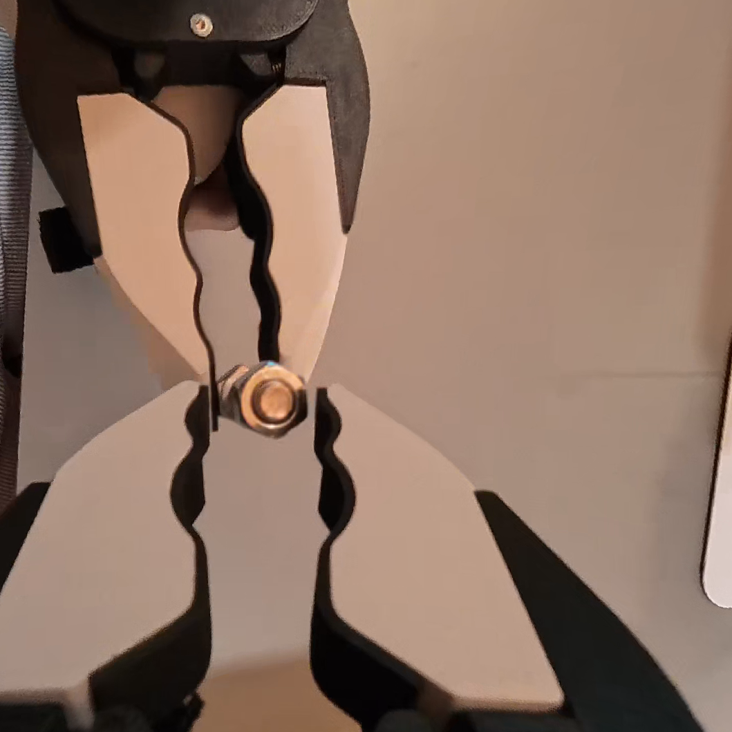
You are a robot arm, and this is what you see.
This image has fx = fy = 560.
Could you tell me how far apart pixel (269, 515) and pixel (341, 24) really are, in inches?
9.3 in.

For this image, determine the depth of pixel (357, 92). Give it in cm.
16.9 cm.

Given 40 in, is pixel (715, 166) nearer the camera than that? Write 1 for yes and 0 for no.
1

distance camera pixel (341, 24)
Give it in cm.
16.8 cm.

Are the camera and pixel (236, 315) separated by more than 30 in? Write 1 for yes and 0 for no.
0

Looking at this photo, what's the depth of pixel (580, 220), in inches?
16.0 in.

